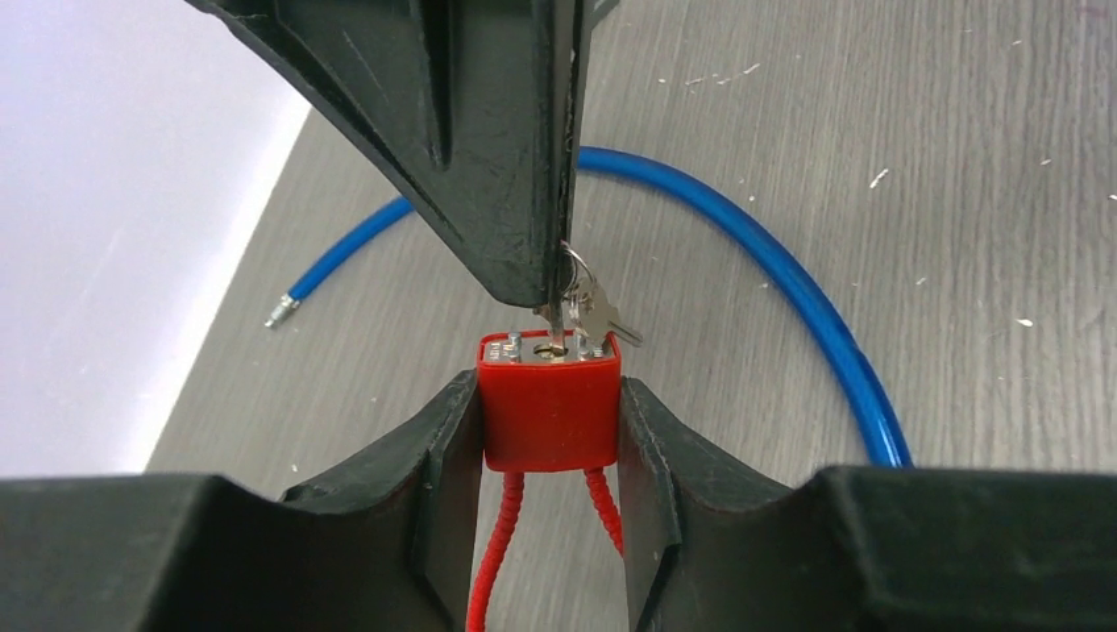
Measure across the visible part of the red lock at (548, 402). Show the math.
Real span ≈ 3.3 cm
Edges: (548, 336), (548, 472)
Span in pixels = 472 − 336 = 136 px
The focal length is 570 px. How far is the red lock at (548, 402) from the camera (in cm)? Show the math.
Distance = focal length × real span / span in pixels = 570 × 3.3 / 136 = 13.8 cm
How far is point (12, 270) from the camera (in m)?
0.431
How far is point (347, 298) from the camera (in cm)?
40.8
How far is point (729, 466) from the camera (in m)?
0.086
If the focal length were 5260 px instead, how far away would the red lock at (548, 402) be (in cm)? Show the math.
Distance = focal length × real span / span in pixels = 5260 × 3.3 / 136 = 127.6 cm
